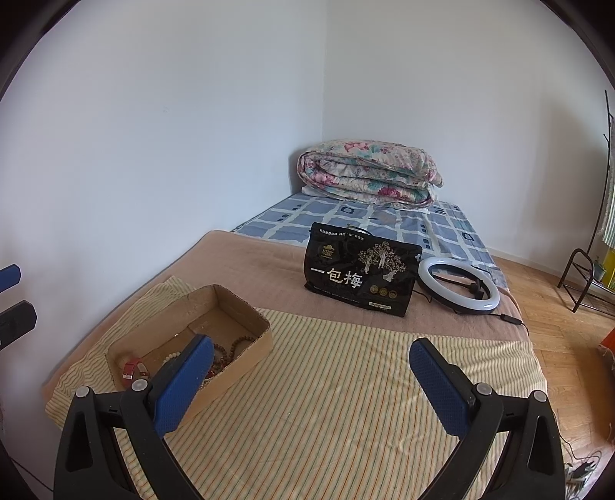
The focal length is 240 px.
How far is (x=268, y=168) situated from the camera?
1.001m

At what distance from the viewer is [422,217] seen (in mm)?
1045

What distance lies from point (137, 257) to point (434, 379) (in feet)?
2.128

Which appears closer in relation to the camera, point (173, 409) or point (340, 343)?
point (173, 409)

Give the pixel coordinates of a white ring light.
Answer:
(457, 287)

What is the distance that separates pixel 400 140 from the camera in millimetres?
1332

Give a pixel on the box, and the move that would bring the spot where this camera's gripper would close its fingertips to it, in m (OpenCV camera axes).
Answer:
(238, 308), offset (-0.129, 0.038, 0.283)

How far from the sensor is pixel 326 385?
33.0 centimetres

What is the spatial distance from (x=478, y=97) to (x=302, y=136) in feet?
4.090

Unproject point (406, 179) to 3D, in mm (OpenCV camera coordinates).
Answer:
(473, -430, 1037)

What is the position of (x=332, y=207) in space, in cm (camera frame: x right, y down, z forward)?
(10.6, -27.9, 108.0)

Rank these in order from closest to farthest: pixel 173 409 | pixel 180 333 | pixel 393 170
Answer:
pixel 173 409
pixel 180 333
pixel 393 170

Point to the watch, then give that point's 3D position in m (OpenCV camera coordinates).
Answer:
(133,369), at (-0.260, 0.151, 0.252)

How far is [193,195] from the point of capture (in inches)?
25.02

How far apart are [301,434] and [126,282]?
532 millimetres

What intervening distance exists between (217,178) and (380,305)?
2.104 feet

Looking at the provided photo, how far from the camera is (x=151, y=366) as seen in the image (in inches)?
12.53

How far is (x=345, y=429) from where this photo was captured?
0.878ft

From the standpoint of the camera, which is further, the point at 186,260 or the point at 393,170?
the point at 393,170

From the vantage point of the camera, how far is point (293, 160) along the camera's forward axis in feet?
3.949
